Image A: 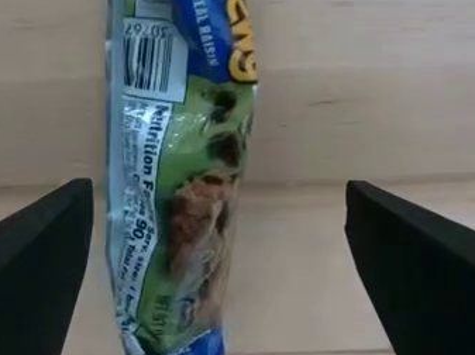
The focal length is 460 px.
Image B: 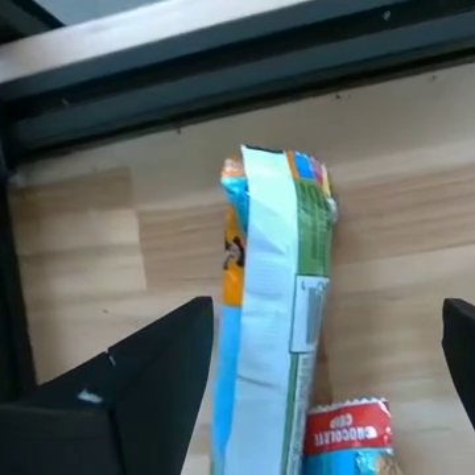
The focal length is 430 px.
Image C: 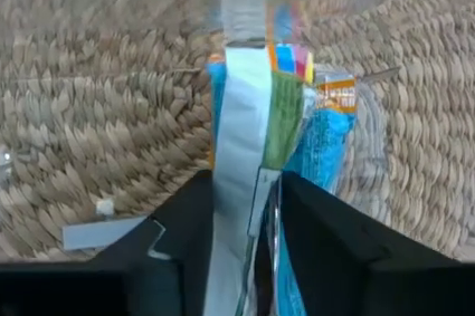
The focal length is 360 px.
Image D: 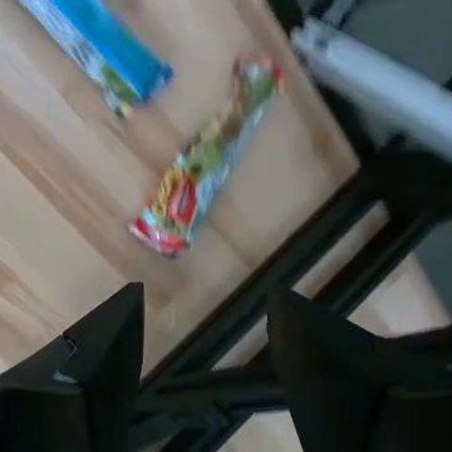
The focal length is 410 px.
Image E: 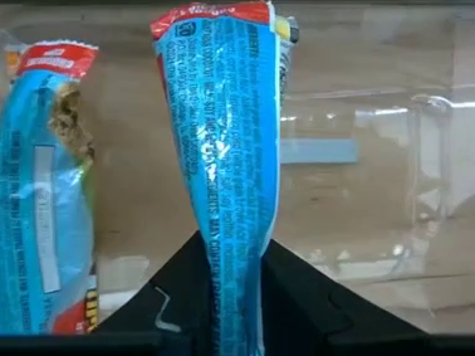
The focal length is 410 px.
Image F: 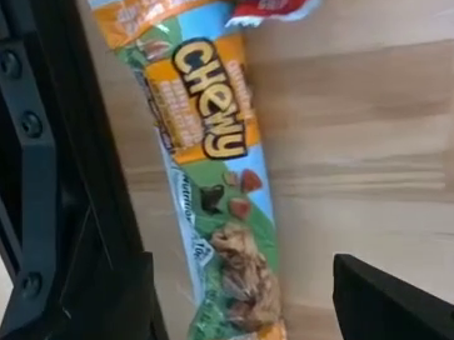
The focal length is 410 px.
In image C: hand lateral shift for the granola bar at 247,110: left by 0.1 centimeters
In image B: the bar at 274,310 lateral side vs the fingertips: left
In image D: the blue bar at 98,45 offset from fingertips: left by 4.7 centimeters / up by 7.3 centimeters / forward by 13.2 centimeters
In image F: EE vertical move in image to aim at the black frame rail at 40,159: up
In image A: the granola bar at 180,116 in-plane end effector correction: left by 0.9 centimeters / up by 2.0 centimeters
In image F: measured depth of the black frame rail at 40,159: 13.3 centimeters
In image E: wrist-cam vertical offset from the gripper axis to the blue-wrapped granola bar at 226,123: up by 3.6 centimeters
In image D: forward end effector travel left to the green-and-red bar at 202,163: 14.9 centimeters
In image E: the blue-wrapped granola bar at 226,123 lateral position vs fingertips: left by 0.3 centimeters
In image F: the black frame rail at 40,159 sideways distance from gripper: left by 6.5 centimeters
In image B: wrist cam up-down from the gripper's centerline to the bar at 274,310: up by 0.2 centimeters
